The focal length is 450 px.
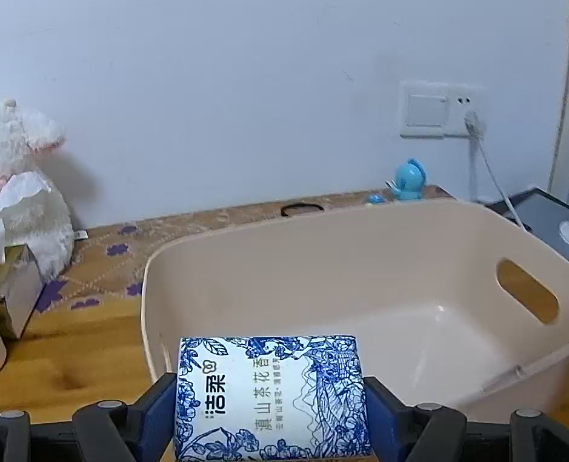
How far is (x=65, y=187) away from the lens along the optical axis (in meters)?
0.581

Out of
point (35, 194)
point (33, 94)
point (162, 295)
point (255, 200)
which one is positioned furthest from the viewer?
point (255, 200)

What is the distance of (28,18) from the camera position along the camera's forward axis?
463mm

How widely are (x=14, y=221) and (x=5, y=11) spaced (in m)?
0.279

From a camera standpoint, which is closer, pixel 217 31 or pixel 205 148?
pixel 217 31

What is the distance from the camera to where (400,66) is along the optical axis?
2.126 ft

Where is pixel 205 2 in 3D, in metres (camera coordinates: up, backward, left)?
(0.301, -0.530, 0.100)

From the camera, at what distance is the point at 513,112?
74.8 centimetres

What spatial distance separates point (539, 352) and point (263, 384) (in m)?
0.283

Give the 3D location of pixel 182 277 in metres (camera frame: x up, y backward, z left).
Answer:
(-0.035, -0.339, 0.078)

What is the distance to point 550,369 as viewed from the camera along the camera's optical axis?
213 mm

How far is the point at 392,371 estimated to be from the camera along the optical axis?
363 millimetres

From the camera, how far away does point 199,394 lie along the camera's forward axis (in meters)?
0.133

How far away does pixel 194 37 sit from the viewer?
54.8 cm

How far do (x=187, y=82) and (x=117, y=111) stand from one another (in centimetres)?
10.1

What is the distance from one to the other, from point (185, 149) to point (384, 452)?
0.559 metres

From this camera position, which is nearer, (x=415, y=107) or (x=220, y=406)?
(x=220, y=406)

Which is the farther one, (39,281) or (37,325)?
(39,281)

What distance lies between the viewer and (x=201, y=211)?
26.10 inches

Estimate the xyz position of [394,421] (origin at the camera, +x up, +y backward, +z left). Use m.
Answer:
(-0.048, -0.105, -0.028)

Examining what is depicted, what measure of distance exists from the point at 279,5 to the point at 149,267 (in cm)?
43.0

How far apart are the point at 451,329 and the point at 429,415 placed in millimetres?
337

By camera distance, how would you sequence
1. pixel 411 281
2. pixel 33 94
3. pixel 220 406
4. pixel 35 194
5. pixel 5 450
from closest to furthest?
pixel 5 450, pixel 220 406, pixel 411 281, pixel 35 194, pixel 33 94
